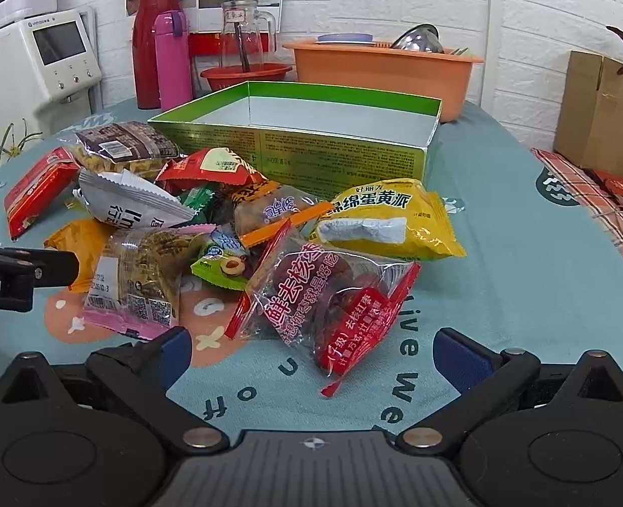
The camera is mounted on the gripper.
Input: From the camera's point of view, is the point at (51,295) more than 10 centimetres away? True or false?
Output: True.
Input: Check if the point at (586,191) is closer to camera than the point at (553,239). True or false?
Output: False.
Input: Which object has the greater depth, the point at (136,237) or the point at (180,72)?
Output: The point at (180,72).
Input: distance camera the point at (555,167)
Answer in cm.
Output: ~62.9 centimetres.
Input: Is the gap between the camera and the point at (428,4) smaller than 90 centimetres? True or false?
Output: True.
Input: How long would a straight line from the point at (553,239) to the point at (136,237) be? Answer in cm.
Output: ~32.4 centimetres.
